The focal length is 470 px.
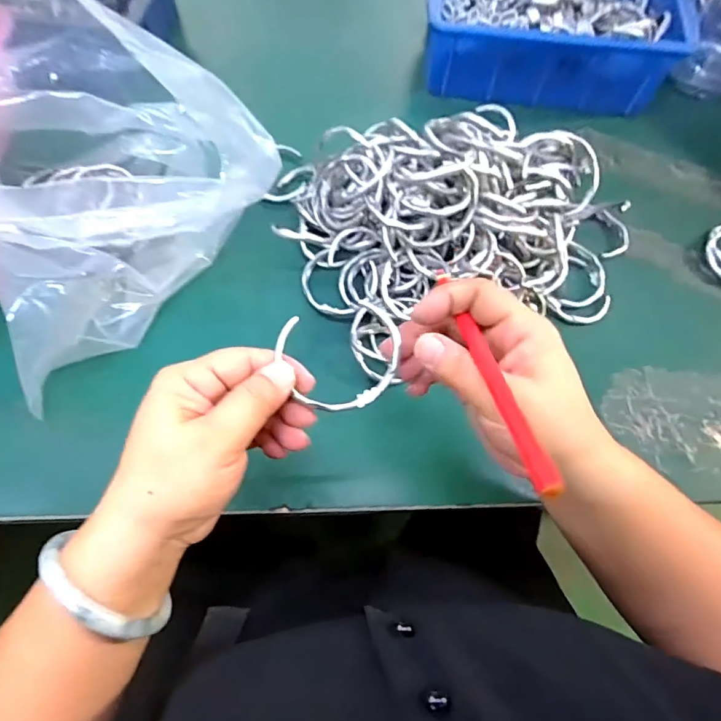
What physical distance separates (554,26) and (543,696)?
1.720 ft

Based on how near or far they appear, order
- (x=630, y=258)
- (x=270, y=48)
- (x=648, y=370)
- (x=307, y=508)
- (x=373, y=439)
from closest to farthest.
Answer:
(x=307, y=508), (x=373, y=439), (x=648, y=370), (x=630, y=258), (x=270, y=48)

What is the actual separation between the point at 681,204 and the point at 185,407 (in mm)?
482

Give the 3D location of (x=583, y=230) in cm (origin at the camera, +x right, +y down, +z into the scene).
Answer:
(20.0, -11.5, 45.3)

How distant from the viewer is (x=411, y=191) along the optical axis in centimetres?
38.2

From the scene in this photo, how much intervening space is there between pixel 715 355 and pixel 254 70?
1.782 feet

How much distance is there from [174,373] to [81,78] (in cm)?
27.0

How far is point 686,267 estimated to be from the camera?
0.43m

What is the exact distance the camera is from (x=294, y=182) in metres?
0.45

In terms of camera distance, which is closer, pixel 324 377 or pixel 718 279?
pixel 324 377

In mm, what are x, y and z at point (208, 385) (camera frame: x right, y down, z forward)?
(-74, 13, 223)

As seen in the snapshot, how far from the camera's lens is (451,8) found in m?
0.50

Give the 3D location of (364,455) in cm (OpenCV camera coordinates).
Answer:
(0.2, 7.4, 35.2)

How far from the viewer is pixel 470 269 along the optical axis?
360 mm

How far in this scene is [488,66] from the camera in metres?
0.49

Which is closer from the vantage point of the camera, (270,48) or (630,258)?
(630,258)

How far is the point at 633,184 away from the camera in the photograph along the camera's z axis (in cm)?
47.5

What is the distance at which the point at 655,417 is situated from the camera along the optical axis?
371 mm

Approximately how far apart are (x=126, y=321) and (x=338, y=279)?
17.5cm

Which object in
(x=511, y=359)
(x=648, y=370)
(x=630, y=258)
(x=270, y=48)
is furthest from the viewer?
(x=270, y=48)

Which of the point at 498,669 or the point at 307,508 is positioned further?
the point at 307,508

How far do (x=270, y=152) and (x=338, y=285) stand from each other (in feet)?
0.37

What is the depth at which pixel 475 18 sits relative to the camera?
0.47 metres
